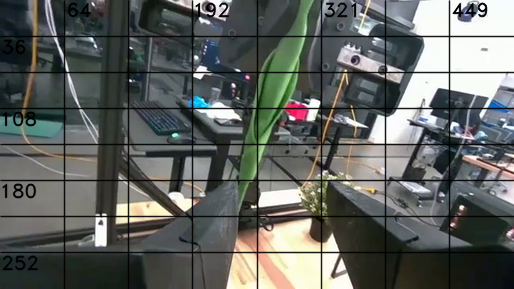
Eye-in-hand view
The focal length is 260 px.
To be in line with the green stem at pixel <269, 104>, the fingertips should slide 0.007 meters to the left.
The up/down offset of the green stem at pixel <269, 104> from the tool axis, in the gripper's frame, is 0.033 meters up.
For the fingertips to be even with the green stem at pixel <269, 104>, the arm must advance 0.013 meters.
